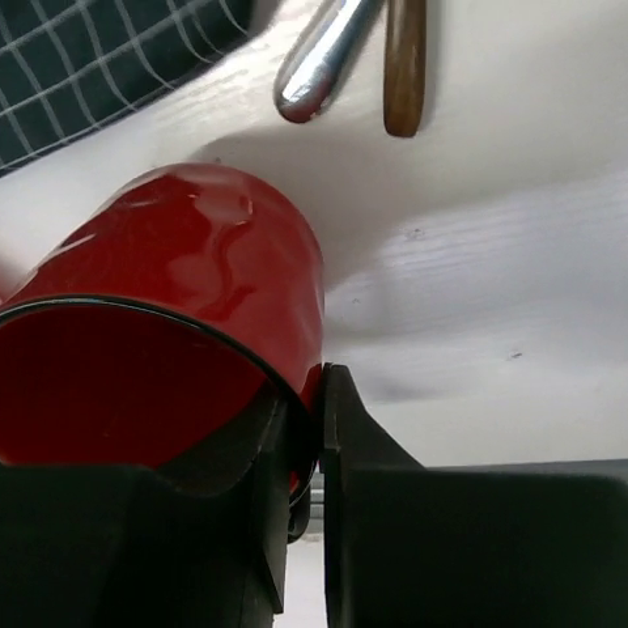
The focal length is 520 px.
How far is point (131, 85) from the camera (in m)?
0.17
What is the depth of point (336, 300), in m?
0.20
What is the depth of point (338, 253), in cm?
19.2
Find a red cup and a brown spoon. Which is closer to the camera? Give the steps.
Red cup: at (177, 306), depth ~ 10.1 cm
Brown spoon: at (406, 104), depth ~ 14.6 cm
Depths: 10.1 < 14.6
Closer: red cup
